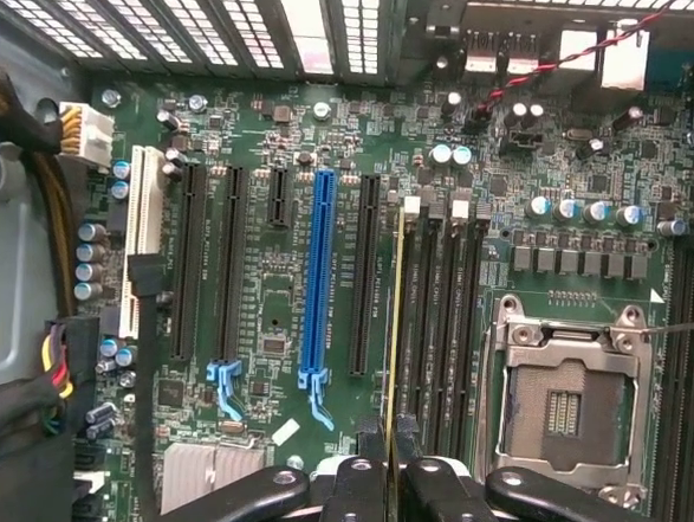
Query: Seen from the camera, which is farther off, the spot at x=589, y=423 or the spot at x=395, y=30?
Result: the spot at x=589, y=423
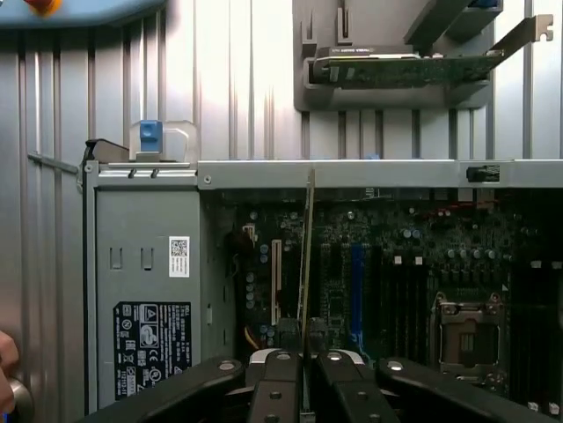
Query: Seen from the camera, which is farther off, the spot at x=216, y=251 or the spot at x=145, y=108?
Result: the spot at x=145, y=108
